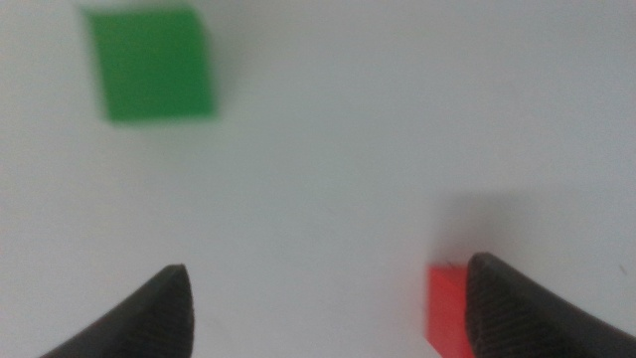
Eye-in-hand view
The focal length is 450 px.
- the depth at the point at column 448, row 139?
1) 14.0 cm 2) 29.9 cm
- 2)
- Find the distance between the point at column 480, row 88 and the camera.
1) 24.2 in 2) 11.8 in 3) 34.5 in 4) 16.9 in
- 2)
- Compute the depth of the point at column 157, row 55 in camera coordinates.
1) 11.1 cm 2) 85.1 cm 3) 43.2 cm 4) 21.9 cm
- 4)
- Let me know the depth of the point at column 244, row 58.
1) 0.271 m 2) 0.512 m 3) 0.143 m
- 1)
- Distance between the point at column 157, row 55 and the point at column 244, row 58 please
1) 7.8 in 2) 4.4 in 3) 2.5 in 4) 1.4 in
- 3)
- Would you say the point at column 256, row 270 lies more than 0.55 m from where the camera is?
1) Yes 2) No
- 2)
